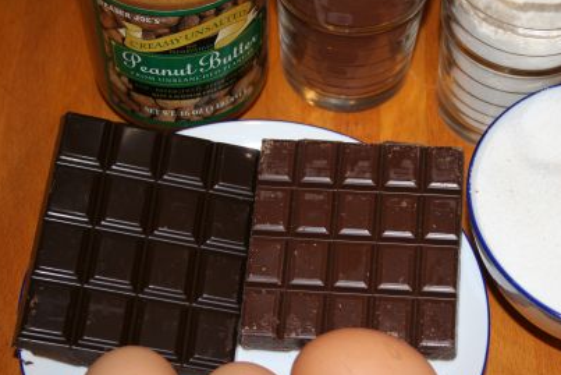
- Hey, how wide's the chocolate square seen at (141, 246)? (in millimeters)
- 88 mm
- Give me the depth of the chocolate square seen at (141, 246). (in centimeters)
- 63.3 cm
